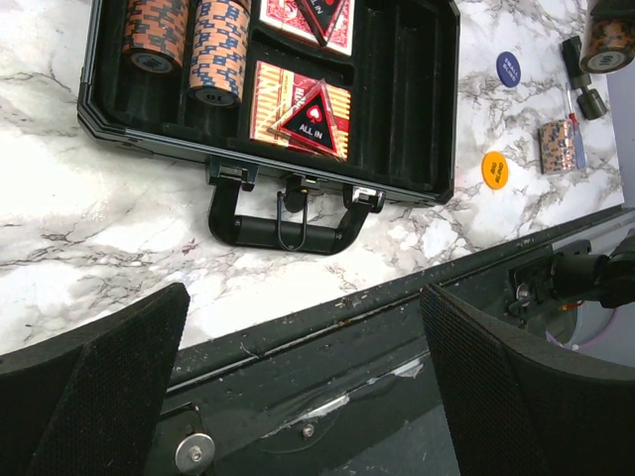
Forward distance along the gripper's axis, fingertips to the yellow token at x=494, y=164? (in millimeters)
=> Approx. 315 millimetres
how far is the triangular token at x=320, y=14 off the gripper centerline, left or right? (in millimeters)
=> 7 millimetres right
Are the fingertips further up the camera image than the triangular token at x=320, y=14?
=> No
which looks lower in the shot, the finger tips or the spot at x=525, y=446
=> The spot at x=525, y=446
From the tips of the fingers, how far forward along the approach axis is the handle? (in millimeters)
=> Approx. 122 millimetres
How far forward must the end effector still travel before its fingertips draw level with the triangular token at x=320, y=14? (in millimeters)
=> Approx. 286 millimetres
